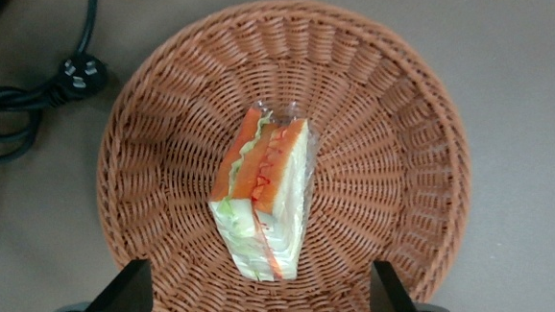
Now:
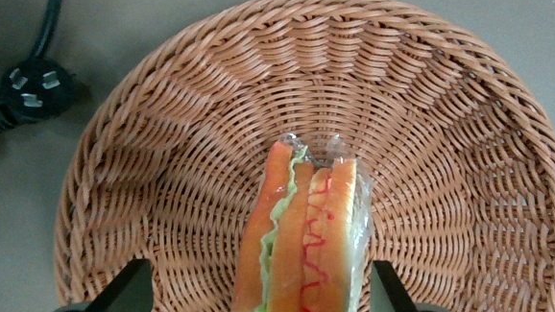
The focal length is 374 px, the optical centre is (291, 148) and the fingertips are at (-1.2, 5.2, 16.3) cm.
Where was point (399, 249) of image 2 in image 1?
[345, 188]
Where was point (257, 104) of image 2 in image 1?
[238, 82]
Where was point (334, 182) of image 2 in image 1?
[287, 133]
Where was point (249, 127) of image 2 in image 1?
[232, 99]
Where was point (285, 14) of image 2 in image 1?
[251, 17]
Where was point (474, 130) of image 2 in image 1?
[397, 97]
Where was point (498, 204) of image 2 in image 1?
[418, 153]
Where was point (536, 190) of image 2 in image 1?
[439, 140]
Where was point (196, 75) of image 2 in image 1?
[191, 61]
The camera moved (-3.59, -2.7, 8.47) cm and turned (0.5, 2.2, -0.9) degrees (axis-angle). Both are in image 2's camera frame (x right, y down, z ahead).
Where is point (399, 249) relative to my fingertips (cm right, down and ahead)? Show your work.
Match in image 1: (345, 188)
Lens distortion: small
Without the rotation = (345, 188) rotated by (-0.5, -2.2, 0.9) degrees = (330, 192)
Shift in x = 330 - 399 = -69 px
Pixels from centre = 330 - 291 = 39 px
Depth = (focal length · move right - pixels from centre · move ahead) / shift = (374 · (-3.59) - 39 · 8.47) / (-69) = (-1342.66 - 330.33) / (-69) = -1672.99 / (-69) = 24.2 cm
Right of the camera = (x - centre x) · depth / focal length = (399 - 291) · 24.2 / 374 = 7.0 cm
Down from the camera = (y - centre y) · depth / focal length = (249 - 148) · 24.2 / 374 = 6.5 cm
Offset = (right, down, depth) - fingertips = (7.0, 6.5, 24.2) - (-1.2, 5.2, 16.3) = (8.2, 1.3, 7.9) cm
Between the fingers? no
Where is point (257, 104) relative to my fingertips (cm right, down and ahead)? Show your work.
Match in image 1: (238, 82)
Lens distortion: small
Without the rotation = (238, 82) rotated by (-0.5, -2.2, 0.9) degrees = (224, 84)
Shift in x = 224 - 257 = -33 px
Pixels from centre = 224 - 291 = -67 px
Depth = (focal length · move right - pixels from centre · move ahead) / shift = (374 · (-3.59) - (-67) · 8.47) / (-33) = (-1342.66 - (-567.49)) / (-33) = -775.17 / (-33) = 23.5 cm
Right of the camera = (x - centre x) · depth / focal length = (257 - 291) · 23.5 / 374 = -2.1 cm
Down from the camera = (y - centre y) · depth / focal length = (104 - 148) · 23.5 / 374 = -2.8 cm
Offset = (right, down, depth) - fingertips = (-2.1, -2.8, 23.5) - (-1.2, 5.2, 16.3) = (-0.9, -8.0, 7.2) cm
Between the fingers? no
